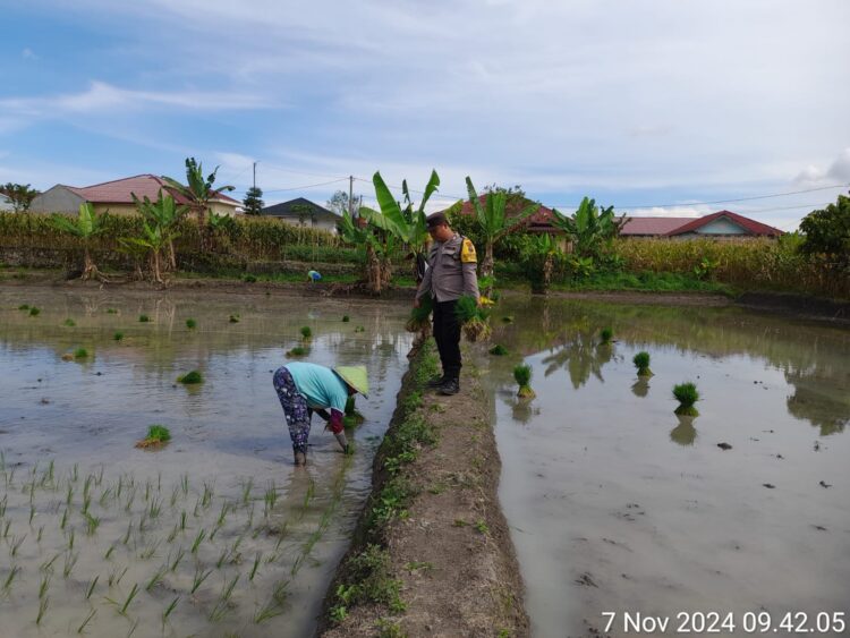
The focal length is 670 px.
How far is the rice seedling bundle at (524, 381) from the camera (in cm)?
763.7
